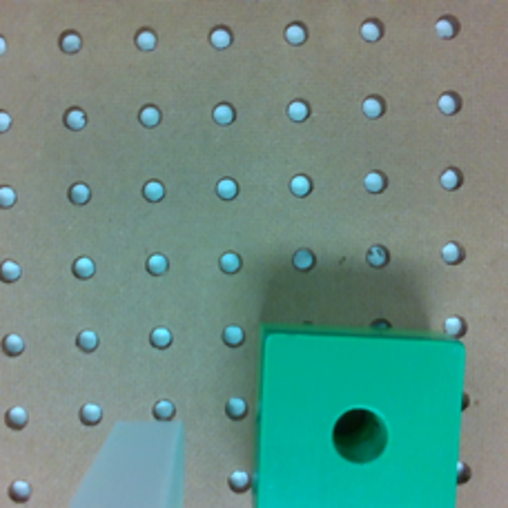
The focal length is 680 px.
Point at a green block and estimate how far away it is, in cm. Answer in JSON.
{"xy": [357, 419], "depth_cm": 23.0}
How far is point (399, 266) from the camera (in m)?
0.234
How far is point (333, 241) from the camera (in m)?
0.234
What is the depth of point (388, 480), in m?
0.207
